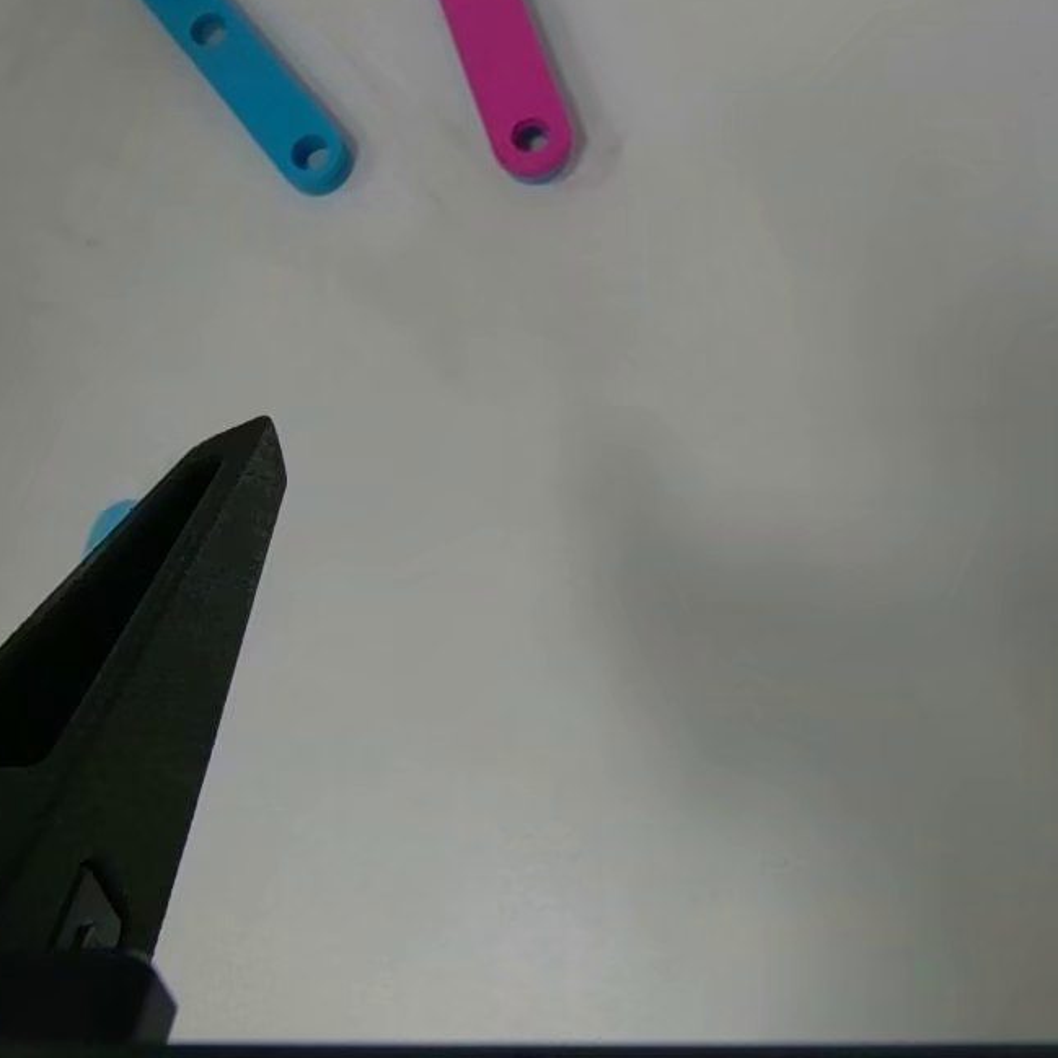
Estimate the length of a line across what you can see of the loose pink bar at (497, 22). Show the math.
True size ≈ 2.1 cm
Edges: (453, 40), (532, 10)
Apparent size = sqrt((532 - 453)^2 + (40 - 10)^2) = 85 px
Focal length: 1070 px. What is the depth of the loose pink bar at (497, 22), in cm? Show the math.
Depth = focal length * true size / apparent size = 1070 * 2.1 / 85 = 26.4 cm
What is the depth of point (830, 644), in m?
0.233
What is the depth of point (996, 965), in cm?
21.4
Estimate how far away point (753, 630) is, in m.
0.236
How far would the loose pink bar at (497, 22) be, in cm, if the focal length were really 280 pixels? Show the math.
Depth = focal length * true size / apparent size = 280 * 2.1 / 85 = 6.9 cm
